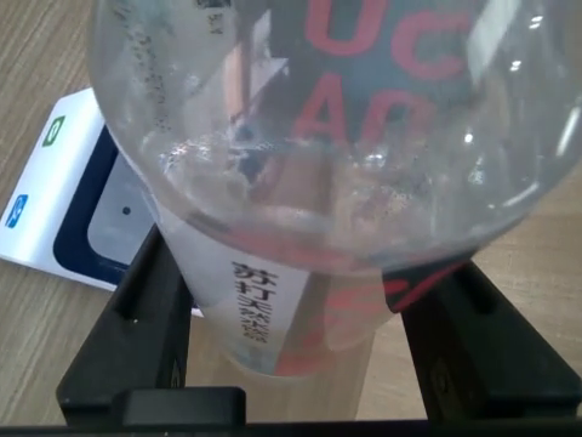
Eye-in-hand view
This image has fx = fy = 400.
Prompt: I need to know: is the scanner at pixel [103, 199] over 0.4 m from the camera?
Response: nope

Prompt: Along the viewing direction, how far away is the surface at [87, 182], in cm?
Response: 19.3 cm

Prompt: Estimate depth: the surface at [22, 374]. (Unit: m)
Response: 0.227 m

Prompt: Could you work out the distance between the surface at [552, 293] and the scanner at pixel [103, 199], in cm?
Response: 39.4 cm

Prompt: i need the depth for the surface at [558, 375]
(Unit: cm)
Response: 7.1 cm

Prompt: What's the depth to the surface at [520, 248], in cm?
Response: 41.7 cm

